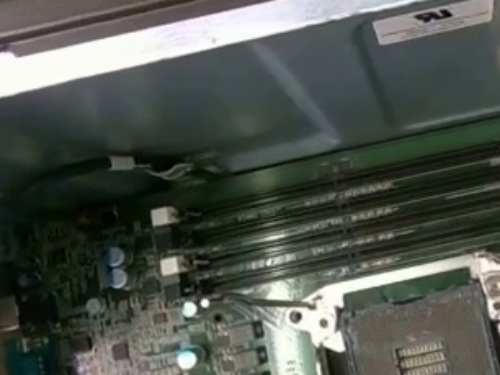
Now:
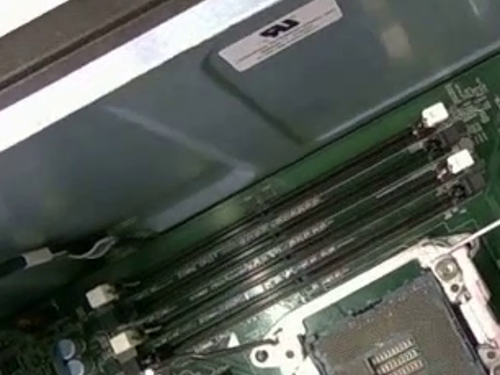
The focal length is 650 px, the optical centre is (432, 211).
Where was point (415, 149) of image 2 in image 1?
[496, 163]
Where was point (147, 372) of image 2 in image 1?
[186, 301]
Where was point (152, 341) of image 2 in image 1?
[197, 273]
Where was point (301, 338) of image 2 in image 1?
[338, 310]
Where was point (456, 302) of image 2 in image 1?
[495, 319]
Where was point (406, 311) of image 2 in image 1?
[444, 314]
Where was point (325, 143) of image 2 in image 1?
[413, 133]
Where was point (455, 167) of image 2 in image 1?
out of view
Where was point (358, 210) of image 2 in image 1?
[426, 205]
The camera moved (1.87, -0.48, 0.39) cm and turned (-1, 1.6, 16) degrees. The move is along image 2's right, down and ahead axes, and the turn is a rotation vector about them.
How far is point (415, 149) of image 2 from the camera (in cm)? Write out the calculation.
Match in image 1: (496, 163)
Lens distortion: small
With the camera's turn undone = (496, 163) rotated by (1, -1.6, -16) degrees = (461, 139)
Disparity in x = 461 - 415 = 46 px
Pixels from centre = 461 - 432 = 29 px
Depth = (focal length × move right - pixels from centre × move ahead) / disparity = (650 × 1.87 - 29 × 0.39) / 46 = (1215.5 - 11.31) / 46 = 1204.19 / 46 = 26.2 cm
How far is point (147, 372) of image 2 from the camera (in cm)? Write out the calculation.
Match in image 1: (186, 301)
Lens distortion: small
With the camera's turn undone = (186, 301) rotated by (1, -1.6, -16) degrees = (199, 358)
Disparity in x = 199 - 147 = 52 px
Pixels from centre = 199 - 432 = -233 px
Depth = (focal length × move right - pixels from centre × move ahead) / disparity = (650 × 1.87 - (-233) × 0.39) / 52 = (1215.5 - (-90.87)) / 52 = 1306.37 / 52 = 25.1 cm
